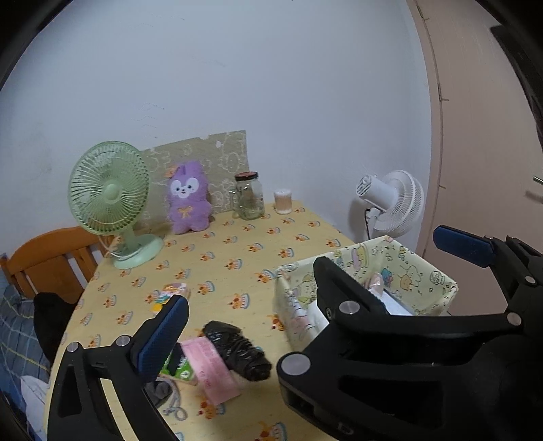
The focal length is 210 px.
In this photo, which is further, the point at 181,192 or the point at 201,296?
the point at 181,192

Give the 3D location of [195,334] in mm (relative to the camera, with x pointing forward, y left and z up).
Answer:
(280, 120, -149)

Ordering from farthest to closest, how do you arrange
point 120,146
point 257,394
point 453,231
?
1. point 120,146
2. point 257,394
3. point 453,231

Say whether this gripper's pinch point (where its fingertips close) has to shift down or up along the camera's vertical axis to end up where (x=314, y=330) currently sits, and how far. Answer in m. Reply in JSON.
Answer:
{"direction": "down", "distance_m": 0.047}

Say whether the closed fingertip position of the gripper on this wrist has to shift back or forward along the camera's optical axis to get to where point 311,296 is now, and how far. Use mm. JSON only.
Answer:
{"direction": "forward", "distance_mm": 155}

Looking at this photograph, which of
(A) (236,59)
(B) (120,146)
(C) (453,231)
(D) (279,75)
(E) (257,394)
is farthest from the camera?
(D) (279,75)

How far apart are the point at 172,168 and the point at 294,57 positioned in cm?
58.8

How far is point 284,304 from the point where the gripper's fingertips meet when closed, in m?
0.115

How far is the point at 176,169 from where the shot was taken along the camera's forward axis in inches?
23.07

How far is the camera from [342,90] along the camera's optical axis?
0.652m

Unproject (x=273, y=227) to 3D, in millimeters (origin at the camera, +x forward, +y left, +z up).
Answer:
(580, 1, 26)

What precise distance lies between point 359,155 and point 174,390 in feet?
3.137

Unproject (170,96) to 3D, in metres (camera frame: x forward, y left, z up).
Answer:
(0.497, 0.330, 0.450)

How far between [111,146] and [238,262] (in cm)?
39.1

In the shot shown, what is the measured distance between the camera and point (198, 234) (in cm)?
58.9

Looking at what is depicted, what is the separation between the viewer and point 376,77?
649 millimetres

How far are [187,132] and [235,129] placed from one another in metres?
0.159

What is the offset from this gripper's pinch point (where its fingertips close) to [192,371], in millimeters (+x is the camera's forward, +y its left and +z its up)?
(73, 100, -130)

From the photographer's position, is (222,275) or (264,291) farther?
(222,275)

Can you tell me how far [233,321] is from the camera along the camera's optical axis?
305 mm

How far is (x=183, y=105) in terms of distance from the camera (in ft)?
1.726

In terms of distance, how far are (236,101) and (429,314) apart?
0.727m

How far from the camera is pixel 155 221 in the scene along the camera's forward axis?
2.163ft

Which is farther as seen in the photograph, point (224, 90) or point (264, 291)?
point (224, 90)

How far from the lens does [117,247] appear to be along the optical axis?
19.18 inches

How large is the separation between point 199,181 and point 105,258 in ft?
1.292

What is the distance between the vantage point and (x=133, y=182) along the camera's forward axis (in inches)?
15.17
